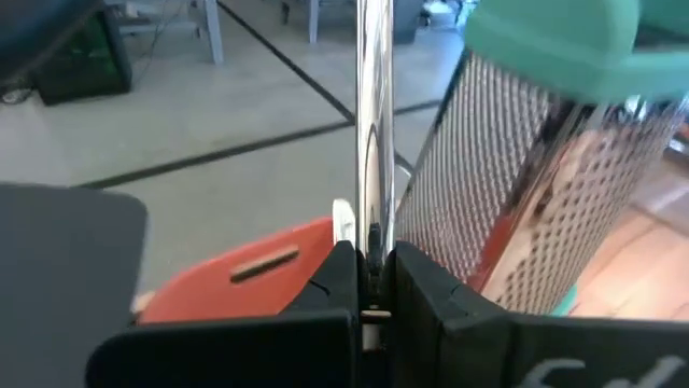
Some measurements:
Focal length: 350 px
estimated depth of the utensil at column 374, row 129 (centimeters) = 11
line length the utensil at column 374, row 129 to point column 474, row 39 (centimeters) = 8
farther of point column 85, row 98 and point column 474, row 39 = point column 85, row 98
